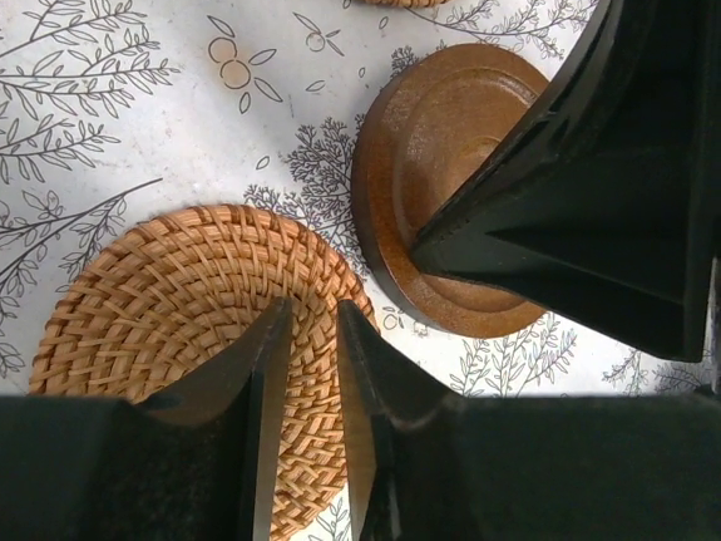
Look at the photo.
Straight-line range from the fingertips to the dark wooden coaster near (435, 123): 80 millimetres.
